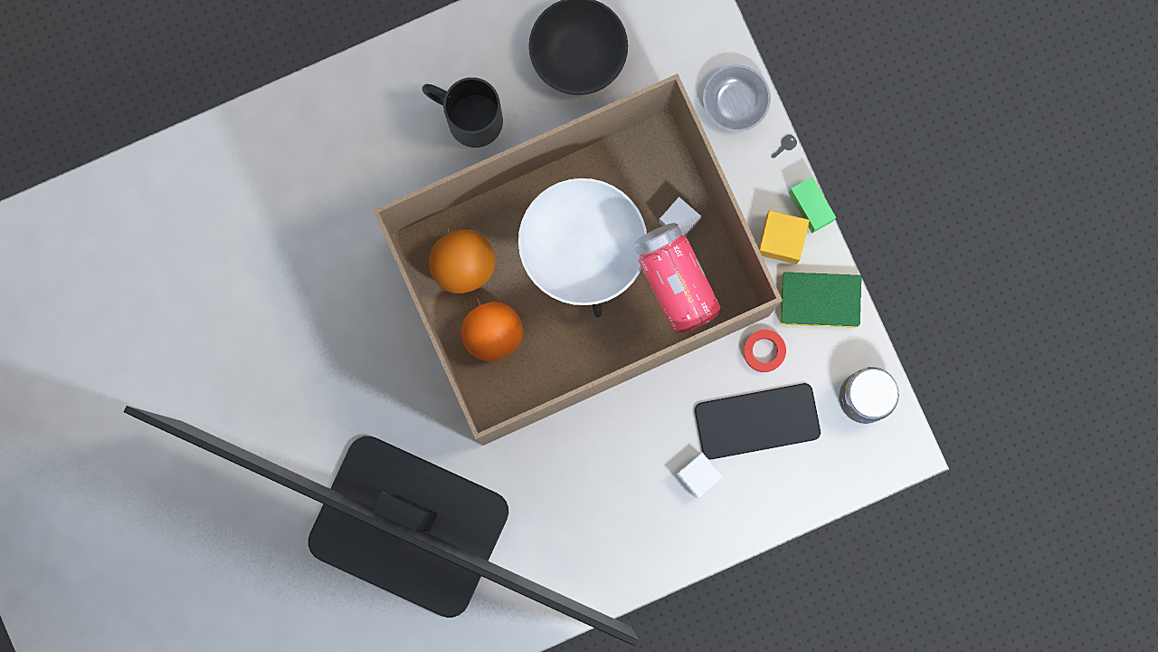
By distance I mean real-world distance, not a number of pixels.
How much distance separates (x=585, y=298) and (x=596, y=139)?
24.3 cm

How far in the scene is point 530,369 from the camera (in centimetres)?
316.8

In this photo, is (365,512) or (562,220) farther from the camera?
(562,220)

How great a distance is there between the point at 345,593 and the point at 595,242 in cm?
55.0

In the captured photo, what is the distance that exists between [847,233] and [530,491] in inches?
41.40

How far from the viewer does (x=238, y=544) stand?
3153 millimetres

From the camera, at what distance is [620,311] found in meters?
3.174

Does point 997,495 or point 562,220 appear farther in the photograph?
point 997,495

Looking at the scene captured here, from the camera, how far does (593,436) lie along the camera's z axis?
316.4cm

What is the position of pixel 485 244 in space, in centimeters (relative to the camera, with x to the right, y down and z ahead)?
(-11.7, -10.3, 311.7)

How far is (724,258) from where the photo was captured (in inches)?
125.17

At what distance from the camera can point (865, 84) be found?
13.234 ft

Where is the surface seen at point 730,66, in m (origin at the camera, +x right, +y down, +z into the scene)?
(0.194, -0.331, 3.179)

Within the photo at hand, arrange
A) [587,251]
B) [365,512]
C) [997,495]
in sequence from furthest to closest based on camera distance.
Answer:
1. [997,495]
2. [587,251]
3. [365,512]

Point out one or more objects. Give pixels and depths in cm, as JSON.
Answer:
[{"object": "monitor", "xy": [387, 556], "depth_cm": 314.1}]

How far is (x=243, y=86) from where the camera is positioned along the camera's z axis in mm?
4035

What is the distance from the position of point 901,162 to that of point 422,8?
81.7cm

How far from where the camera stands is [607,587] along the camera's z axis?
10.327ft
